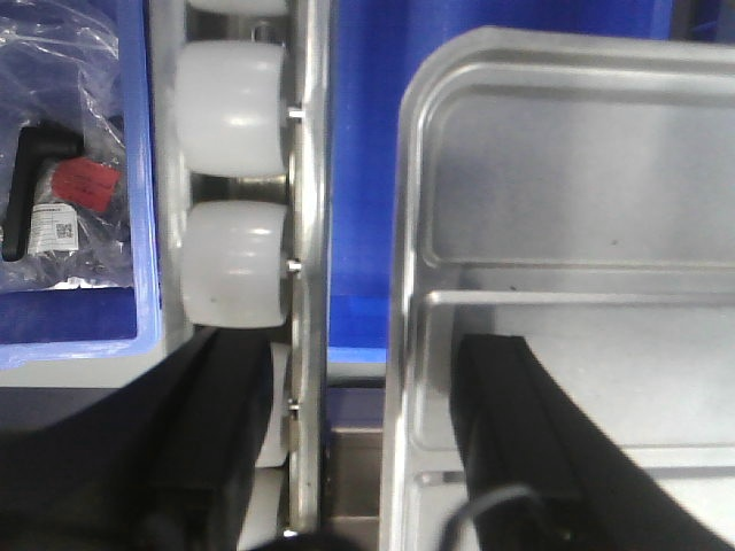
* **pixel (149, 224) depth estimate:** 16.8 in
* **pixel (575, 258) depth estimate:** 4.9 in
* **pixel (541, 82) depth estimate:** 4.5 in
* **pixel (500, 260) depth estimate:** 4.8 in
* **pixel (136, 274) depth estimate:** 19.0 in
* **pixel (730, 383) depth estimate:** 5.3 in
